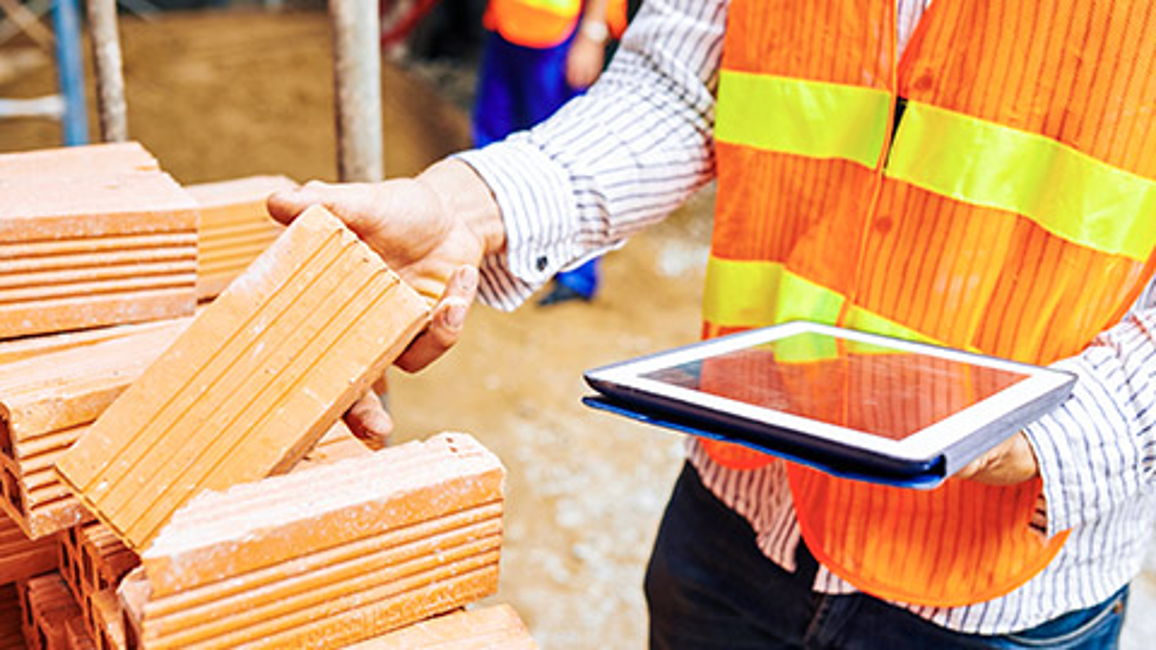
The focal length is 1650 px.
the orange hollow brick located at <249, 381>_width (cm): 9.1
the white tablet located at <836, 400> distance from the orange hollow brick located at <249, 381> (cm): 31.0
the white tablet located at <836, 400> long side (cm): 24.3
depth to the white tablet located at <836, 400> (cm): 86.3
